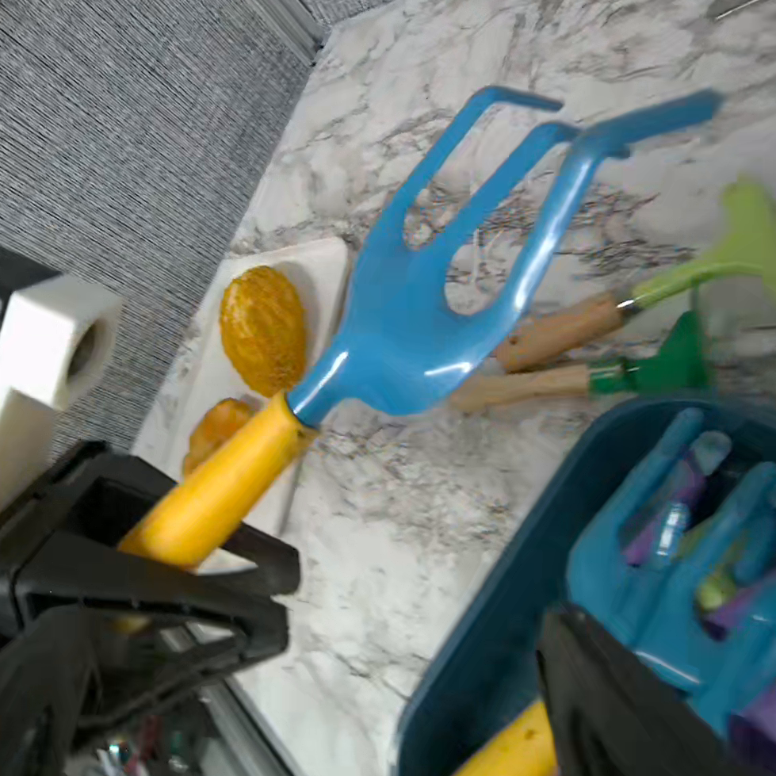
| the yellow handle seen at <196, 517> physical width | 2.2 cm |
